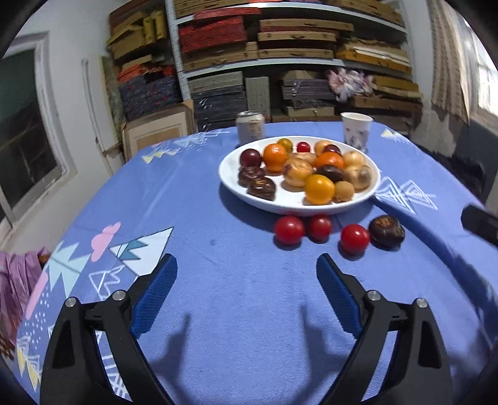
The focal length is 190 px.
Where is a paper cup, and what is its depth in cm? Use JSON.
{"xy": [355, 131], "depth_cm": 33.8}
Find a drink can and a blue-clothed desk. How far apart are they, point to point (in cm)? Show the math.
Drink can: at (250, 125), depth ≈ 39.6 cm
Blue-clothed desk: at (218, 265), depth ≈ 19.4 cm
Difference in the image plane ≈ 24.1 cm
Depth difference = 39.6 − 19.4 = 20.2 cm
Total distance = √(difference in the image plane² + depth difference²) = √(24.1² + 20.2²) = 31.4 cm
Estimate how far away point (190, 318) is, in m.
0.146
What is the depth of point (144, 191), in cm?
35.1
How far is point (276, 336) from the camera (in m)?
0.126
